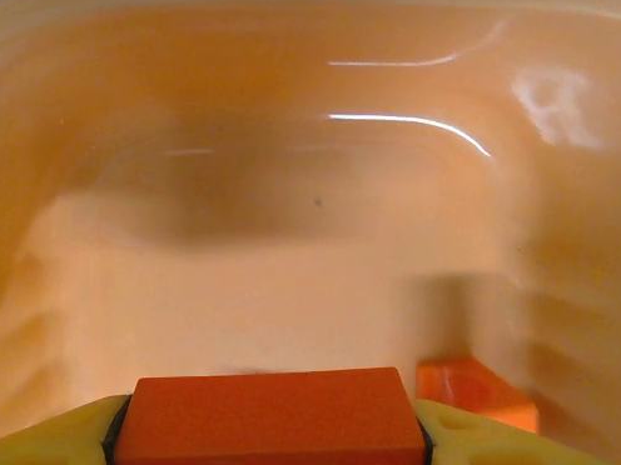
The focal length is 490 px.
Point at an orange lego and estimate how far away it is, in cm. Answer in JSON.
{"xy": [465, 384], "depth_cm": 14.1}
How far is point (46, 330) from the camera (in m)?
0.133
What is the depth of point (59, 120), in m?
0.109
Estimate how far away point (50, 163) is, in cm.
12.2
